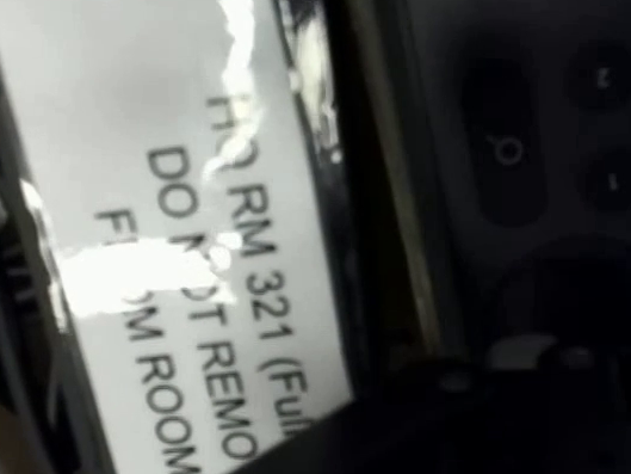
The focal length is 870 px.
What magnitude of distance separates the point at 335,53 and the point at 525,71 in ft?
0.16

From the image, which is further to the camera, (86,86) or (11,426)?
(11,426)

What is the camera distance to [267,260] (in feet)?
0.40

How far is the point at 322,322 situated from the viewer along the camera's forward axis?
0.13m

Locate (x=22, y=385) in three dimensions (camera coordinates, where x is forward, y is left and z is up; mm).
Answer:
(144, 46, -23)

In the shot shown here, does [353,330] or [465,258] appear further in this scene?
[465,258]

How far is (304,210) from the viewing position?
0.12 m

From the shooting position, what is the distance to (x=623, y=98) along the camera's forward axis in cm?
15.2

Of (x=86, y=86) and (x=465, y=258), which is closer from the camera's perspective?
(x=86, y=86)

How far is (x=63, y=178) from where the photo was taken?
0.397 feet

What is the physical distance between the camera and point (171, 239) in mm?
123

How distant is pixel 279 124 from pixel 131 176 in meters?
0.02

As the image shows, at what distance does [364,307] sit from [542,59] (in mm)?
57

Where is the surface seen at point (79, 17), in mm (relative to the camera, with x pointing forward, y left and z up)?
(113, 29, 28)

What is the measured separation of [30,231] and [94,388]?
1.00 inches

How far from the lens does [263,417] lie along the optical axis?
132mm

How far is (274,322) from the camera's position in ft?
0.41
